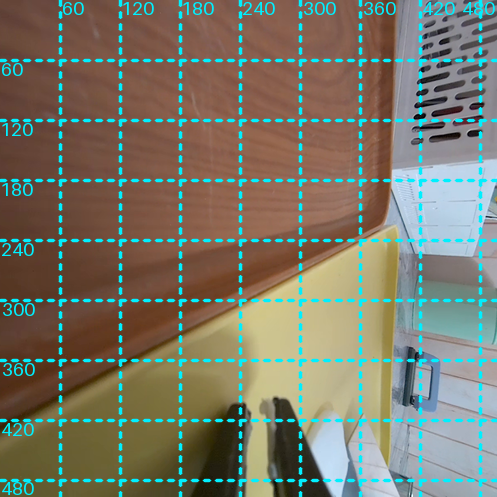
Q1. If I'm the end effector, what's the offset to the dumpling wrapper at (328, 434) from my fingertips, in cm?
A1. 4.1 centimeters right, 7.7 centimeters down, 4.1 centimeters forward

